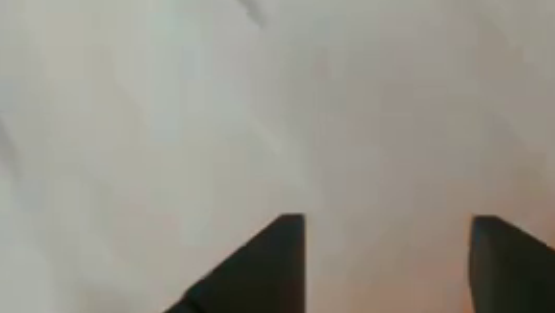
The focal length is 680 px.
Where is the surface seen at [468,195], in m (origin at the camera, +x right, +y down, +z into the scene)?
(0.053, 0.011, 0.186)

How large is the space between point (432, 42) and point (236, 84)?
0.055 m

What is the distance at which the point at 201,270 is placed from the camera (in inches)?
8.03

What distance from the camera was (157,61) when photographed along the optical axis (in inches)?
7.47

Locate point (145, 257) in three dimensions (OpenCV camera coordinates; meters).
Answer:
(-0.039, 0.030, 0.206)

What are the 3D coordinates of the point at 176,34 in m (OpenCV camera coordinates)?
(-0.028, -0.034, 0.187)

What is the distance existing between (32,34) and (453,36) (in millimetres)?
117

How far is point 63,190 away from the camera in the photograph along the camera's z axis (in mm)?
204

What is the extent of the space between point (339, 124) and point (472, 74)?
3.9 cm

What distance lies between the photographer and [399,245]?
0.633 feet

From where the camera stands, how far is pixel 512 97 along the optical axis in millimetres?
178

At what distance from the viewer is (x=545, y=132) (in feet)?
0.586

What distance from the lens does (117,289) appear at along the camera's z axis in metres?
0.210

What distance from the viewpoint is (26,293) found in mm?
215

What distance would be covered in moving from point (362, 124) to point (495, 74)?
0.038 m

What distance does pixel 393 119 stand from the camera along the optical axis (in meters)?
0.184

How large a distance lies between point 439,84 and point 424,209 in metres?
0.036

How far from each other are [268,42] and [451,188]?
6.5cm
